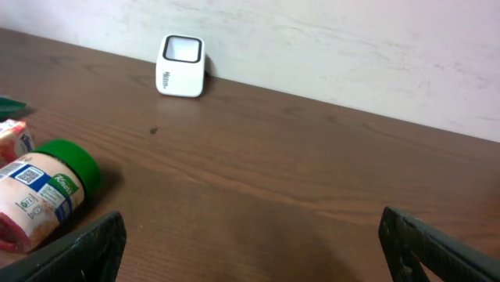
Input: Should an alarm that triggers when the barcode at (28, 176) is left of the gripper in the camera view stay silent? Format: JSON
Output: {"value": "no"}
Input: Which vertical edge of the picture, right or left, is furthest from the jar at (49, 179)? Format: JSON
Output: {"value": "right"}
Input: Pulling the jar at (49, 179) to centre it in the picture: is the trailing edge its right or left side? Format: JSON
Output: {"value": "left"}
